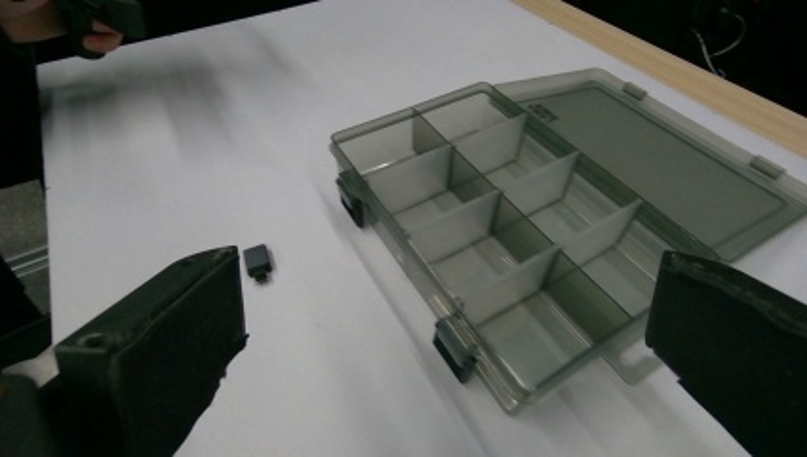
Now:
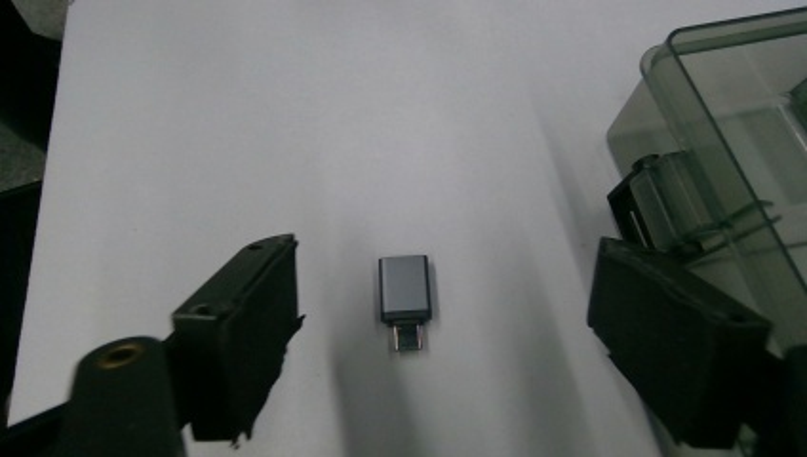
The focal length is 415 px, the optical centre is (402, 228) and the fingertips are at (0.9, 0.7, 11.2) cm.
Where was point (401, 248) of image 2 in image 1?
[253, 244]
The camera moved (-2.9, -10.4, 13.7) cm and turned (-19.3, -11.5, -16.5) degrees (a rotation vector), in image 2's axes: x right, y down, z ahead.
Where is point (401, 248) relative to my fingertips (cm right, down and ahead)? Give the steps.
Match in image 1: (253, 244)
Lens distortion: small
Without the rotation = (253, 244) rotated by (19.3, 11.5, 16.5) degrees = (357, 72)
Disparity in y = 72 - 248 = -176 px
Pixels from centre = 72 - 228 = -156 px
Depth = (focal length * move down - pixels from centre * move ahead) / disparity = (415 * (-10.4) - (-156) * 13.7) / (-176) = (-4316 - (-2137.2)) / (-176) = -2178.8 / (-176) = 12.4 cm
Right of the camera = (x - centre x) * depth / focal length = (401 - 402) * 12.4 / 415 = 0.0 cm
Down from the camera = (y - centre y) * depth / focal length = (248 - 228) * 12.4 / 415 = 0.6 cm
Offset = (right, down, depth) - fingertips = (0.0, 0.6, 12.4) - (0.9, 0.7, 11.2) = (-0.9, -0.1, 1.2) cm
Between the fingers? maybe
